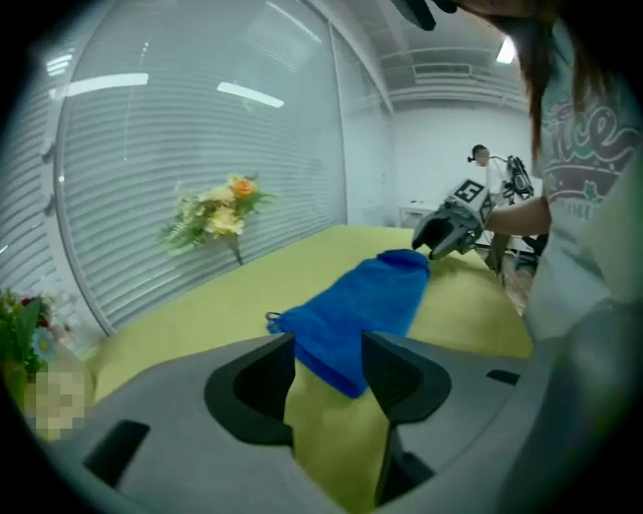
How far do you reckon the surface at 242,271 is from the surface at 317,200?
approximately 47.2 cm

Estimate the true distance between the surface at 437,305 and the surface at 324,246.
approximately 35.3 cm

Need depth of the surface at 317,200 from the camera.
approximately 67.4 cm

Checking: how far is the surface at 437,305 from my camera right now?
approximately 19.6 cm

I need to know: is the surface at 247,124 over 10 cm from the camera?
yes

